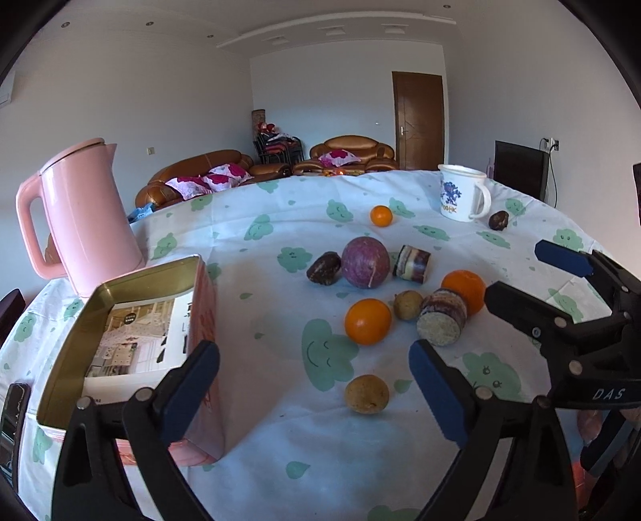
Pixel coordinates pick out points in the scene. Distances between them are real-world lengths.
what is distance between the spot at column 416, row 131 and the spot at column 230, row 356
Answer:
Approx. 4.53 metres
what is distance between the spot at column 289, row 245 and the spot at column 410, row 159
Answer:
Approx. 4.30 metres
what is distance between the spot at column 482, row 113 and the spot at column 293, row 163
Answer:
Approx. 3.10 metres
